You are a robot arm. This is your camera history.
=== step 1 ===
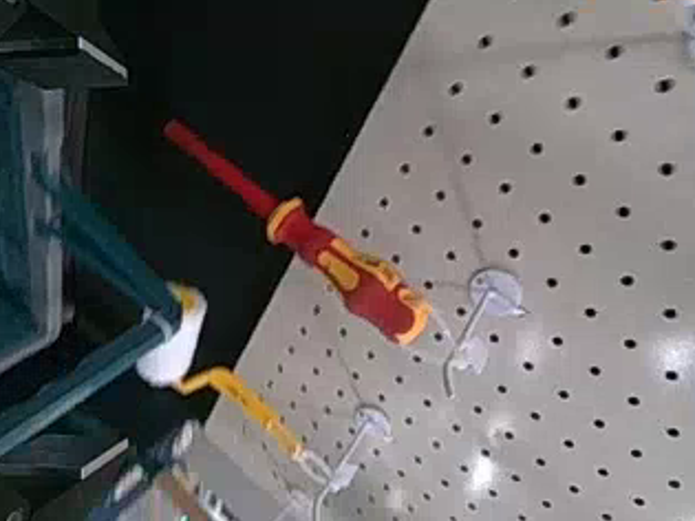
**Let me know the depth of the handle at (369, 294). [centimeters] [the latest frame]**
Looks like 23.6 cm.

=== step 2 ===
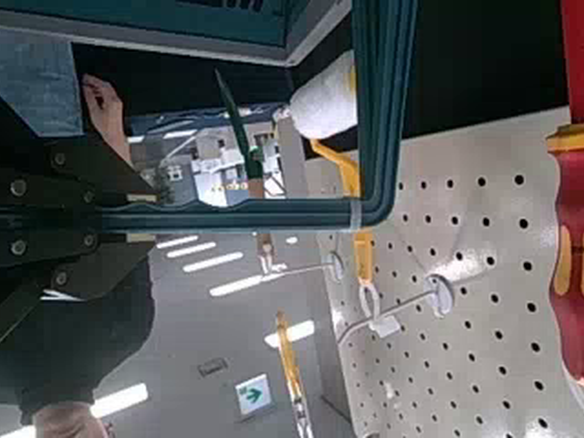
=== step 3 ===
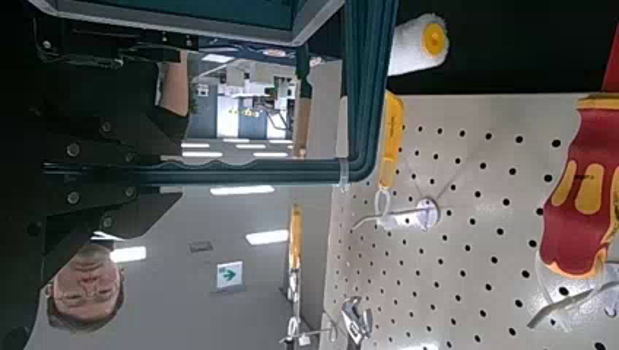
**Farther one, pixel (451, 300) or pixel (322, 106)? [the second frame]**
pixel (451, 300)

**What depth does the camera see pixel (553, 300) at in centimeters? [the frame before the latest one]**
That's 14.0 cm.

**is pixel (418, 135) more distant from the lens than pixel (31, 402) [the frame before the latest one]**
no

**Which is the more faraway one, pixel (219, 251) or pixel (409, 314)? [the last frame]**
Pixel (219, 251) is farther.

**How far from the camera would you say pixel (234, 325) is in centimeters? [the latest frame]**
It's roughly 248.3 cm from the lens.

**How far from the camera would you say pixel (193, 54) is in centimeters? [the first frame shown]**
About 36.2 cm.

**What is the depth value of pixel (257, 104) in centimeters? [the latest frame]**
Approximately 552.5 cm.

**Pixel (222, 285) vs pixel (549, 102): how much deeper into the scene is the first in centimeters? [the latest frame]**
Estimated 239.3 cm.

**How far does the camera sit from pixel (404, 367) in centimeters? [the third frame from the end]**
Roughly 36.0 cm from the viewpoint.

